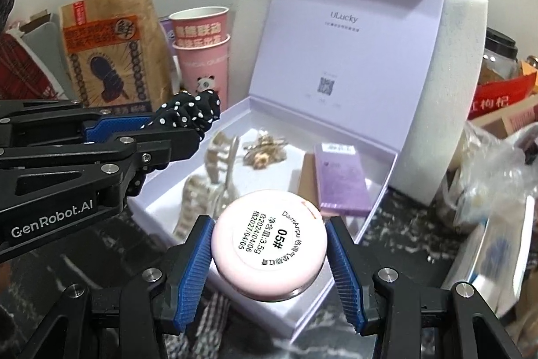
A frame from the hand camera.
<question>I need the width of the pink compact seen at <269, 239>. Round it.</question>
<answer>5 centimetres</answer>
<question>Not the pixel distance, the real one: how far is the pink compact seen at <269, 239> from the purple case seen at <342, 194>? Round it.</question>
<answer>16 centimetres</answer>
